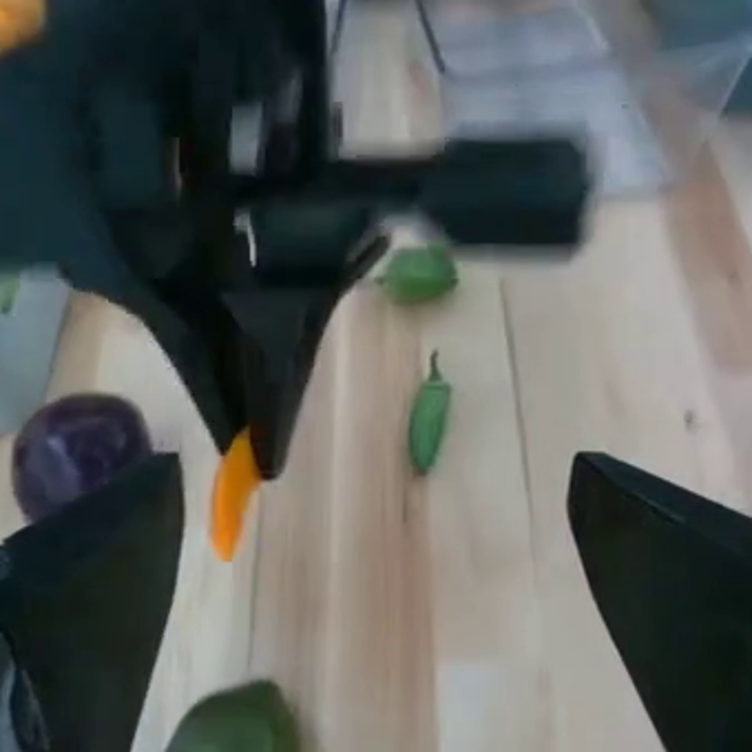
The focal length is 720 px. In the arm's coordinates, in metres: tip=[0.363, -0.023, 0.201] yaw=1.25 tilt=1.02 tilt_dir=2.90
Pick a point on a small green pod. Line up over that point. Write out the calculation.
Small green pod: pixel (432, 394)
Where the gripper would land: (403, 747)
Offset right in the image ≈ 0.025 m
Offset up in the image ≈ 0.147 m
Image right, in the arm's axes = (cos(yaw), sin(yaw)) = (cos(1.25), sin(1.25)) = (0.315, 0.949)
Image up, in the arm's axes = (-sin(yaw), cos(yaw)) = (-0.949, 0.315)
Move = offset right × image right + offset up × image up = 0.025 × (0.315, 0.949) + 0.147 × (-0.949, 0.315) = (-0.132, 0.070) m
New position = tip + move = (0.363, -0.023) + (-0.132, 0.070) = (0.231, 0.047) m
Length of the move = √((-0.132)² + 0.070²) = 0.149 m
Lined up before moving (within 0.02 m)? 0.149 ≥ 0.02, so no
